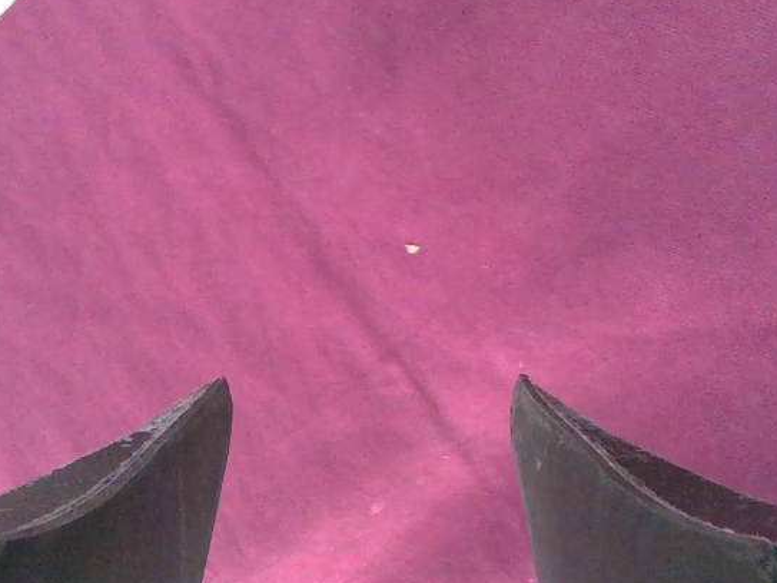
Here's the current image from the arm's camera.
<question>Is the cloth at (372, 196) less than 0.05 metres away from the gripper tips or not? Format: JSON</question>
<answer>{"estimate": false}</answer>
